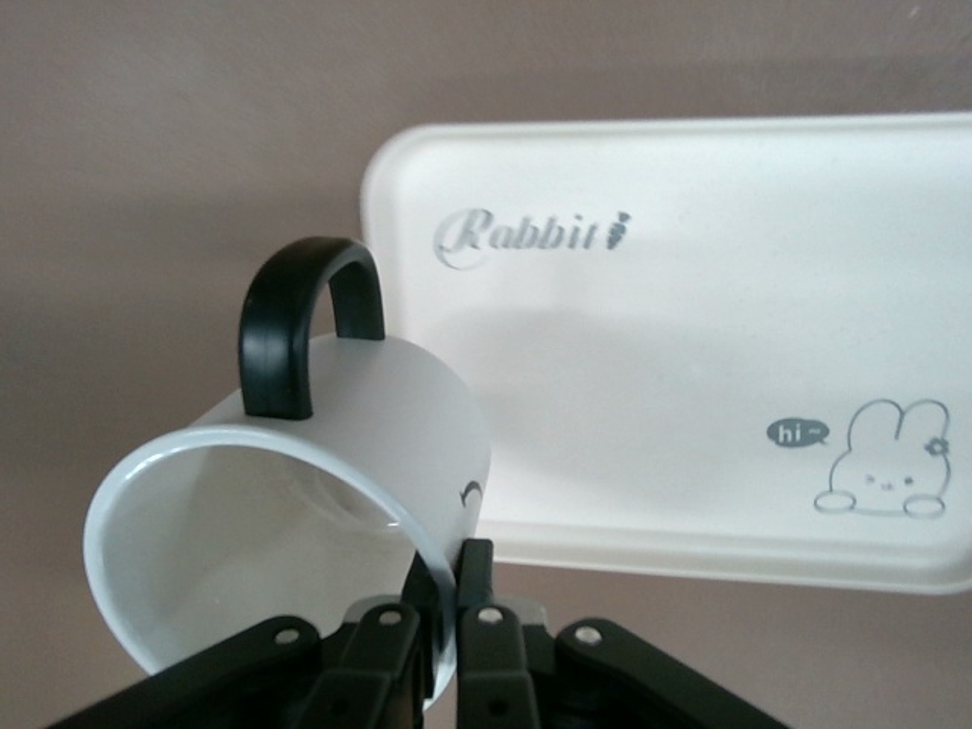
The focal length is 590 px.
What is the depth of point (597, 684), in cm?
10.1
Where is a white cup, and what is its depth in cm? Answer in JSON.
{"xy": [268, 509], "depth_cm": 19.9}
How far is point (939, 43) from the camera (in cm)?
22.0
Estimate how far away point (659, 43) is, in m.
0.233
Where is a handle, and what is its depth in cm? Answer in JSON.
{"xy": [281, 296], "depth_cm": 13.2}
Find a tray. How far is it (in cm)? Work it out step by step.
Position in the image: (703, 322)
Edges: (666, 122), (666, 573)
Apparent span = 573 − 122 = 451 px
Actual span ≈ 22.4 cm
Depth = focal length × actual span / apparent span = 590 × 22.4 / 451 = 29.3 cm
